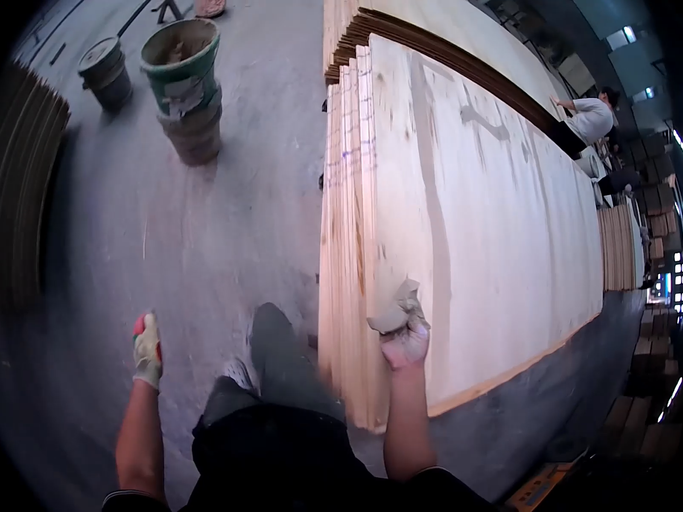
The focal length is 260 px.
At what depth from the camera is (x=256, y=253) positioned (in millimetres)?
1282

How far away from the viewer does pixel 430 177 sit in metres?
0.71

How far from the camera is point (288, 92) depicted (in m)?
1.40

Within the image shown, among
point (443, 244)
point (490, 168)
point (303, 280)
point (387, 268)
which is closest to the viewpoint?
point (387, 268)

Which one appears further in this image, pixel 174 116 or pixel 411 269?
pixel 174 116

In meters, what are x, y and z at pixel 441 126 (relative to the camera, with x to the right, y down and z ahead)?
(0.326, -0.432, 0.749)

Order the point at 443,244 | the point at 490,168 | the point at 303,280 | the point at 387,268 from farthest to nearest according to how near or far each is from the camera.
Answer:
the point at 303,280
the point at 490,168
the point at 443,244
the point at 387,268

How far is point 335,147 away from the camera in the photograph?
0.86 meters

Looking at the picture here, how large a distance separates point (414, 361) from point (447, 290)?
0.33 m

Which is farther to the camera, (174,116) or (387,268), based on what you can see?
(174,116)

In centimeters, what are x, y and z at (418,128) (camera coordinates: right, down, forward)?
(23.2, -39.3, 71.2)

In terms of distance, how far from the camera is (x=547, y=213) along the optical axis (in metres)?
1.00

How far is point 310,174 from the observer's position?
1458mm

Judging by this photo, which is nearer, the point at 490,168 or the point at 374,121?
the point at 374,121

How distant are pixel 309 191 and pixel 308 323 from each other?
0.73 meters

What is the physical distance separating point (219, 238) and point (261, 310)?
60.8 cm

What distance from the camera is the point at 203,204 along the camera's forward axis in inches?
47.35

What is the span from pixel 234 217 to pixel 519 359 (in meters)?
1.47

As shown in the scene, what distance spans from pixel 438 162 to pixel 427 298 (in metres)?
0.41

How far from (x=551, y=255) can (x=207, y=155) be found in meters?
1.80

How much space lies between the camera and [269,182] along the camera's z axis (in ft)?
4.38

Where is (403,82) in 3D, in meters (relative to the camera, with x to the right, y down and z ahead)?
(0.196, -0.574, 0.708)

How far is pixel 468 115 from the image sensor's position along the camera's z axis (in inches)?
32.25
